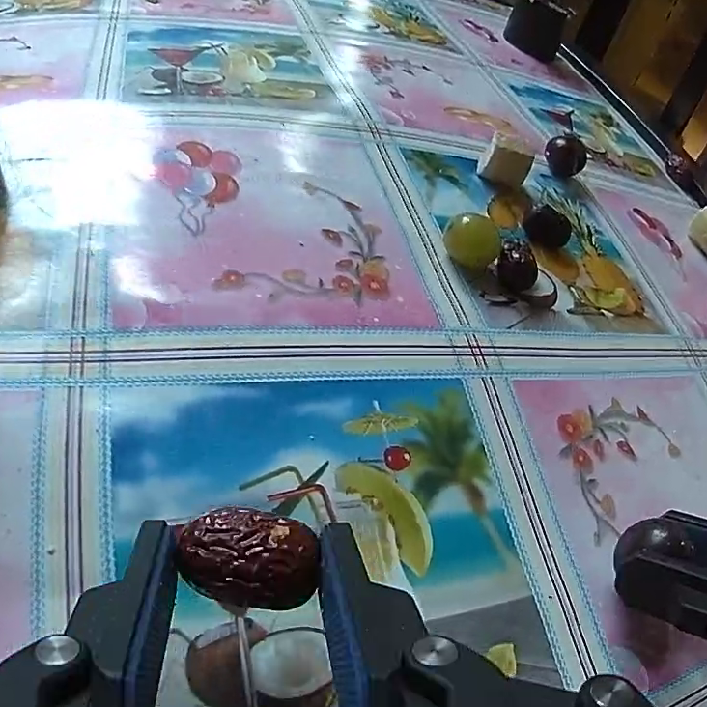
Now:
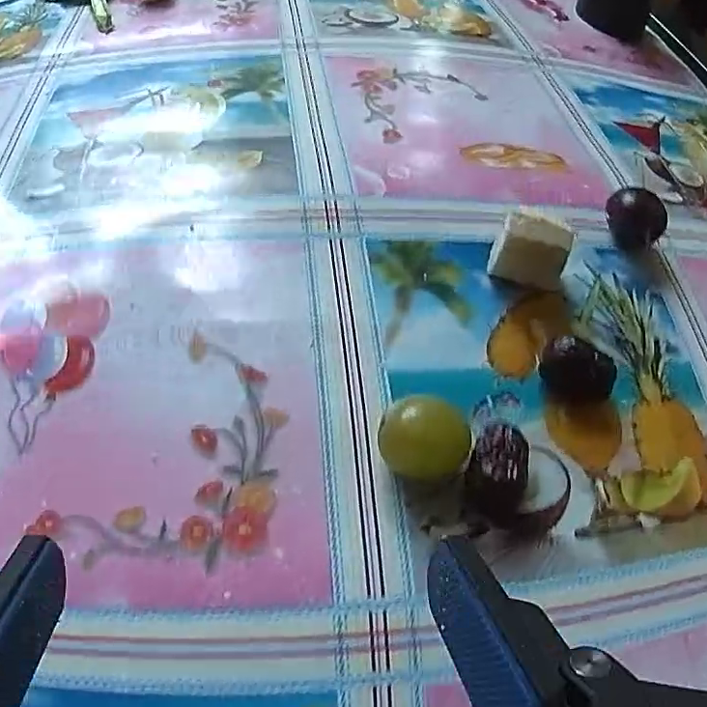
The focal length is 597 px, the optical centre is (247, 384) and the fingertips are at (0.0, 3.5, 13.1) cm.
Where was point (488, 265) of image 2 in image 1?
[477, 170]
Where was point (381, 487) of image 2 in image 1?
[448, 271]
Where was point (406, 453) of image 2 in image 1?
[465, 247]
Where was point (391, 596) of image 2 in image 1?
[474, 327]
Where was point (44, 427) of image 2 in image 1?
[211, 222]
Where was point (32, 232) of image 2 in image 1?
[153, 113]
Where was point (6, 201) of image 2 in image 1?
[120, 93]
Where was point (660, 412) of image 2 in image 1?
[598, 261]
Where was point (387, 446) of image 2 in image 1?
[452, 244]
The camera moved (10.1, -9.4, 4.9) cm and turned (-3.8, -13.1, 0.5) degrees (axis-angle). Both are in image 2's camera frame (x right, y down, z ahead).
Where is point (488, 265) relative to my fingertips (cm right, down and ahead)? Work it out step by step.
Match in image 1: (477, 170)
Lens distortion: too large to triangulate
Depth ≈ 20.2 cm
Right of the camera ≈ 8.8 cm
Down from the camera ≈ -4.4 cm
From the fingertips = (right, down, depth) − fingertips = (8.8, -4.4, 20.2) − (0.0, 3.5, 13.1) = (8.8, -7.9, 7.1) cm
Is that point where the fingertips would close? no
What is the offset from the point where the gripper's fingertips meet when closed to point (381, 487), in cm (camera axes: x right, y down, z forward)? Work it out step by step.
Match in image 1: (448, 271)
Lens distortion: small
Corrected for the turn = (448, 271) rotated by (3.8, 13.1, -0.5) degrees = (619, 211)
Parallax in y = 211 − 487 = -276 px
Pixels from centre = 211 − 384 = -173 px
Depth = (focal length × move down − pixels from centre × move ahead) / parallax = (597 × (-9.4) − (-173) × 4.9) / (-276) = (-5611.8 − (-847.7)) / (-276) = -4764.1 / (-276) = 17.3 cm
Right of the camera = (x − centre x) × depth / focal length = (381 − 247) × 17.3 / 597 = 3.9 cm
Down from the camera = (y − centre y) × depth / focal length = (487 − 384) × 17.3 / 597 = 3.0 cm
From the fingertips = (right, down, depth) − fingertips = (3.9, 3.0, 17.3) − (0.0, 3.5, 13.1) = (3.9, -0.5, 4.2) cm
Is that point where the fingertips would close? no
